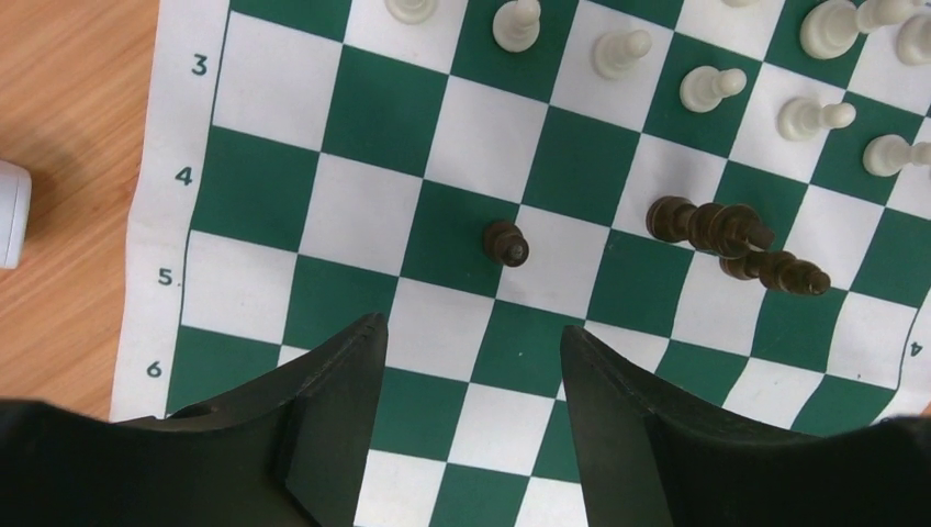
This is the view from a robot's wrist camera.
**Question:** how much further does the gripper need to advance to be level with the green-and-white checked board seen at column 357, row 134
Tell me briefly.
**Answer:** About 6.0 cm, forward only.

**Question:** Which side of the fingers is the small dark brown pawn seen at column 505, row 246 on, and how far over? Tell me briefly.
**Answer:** Best guess: 1.1 cm to the right.

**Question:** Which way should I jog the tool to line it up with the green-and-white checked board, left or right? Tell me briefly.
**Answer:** From what I can see, left.

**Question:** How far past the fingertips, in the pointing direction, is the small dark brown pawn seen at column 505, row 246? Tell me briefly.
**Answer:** 2.4 cm along the approach axis.

